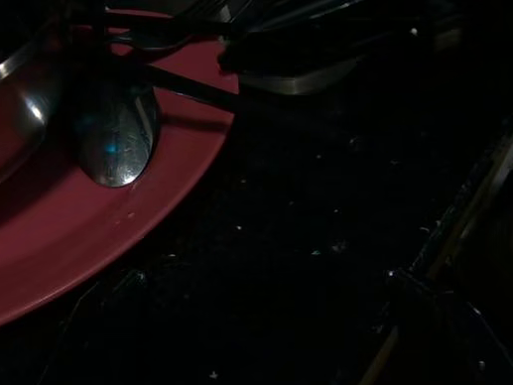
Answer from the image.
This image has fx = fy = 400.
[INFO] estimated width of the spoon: 0.037 m
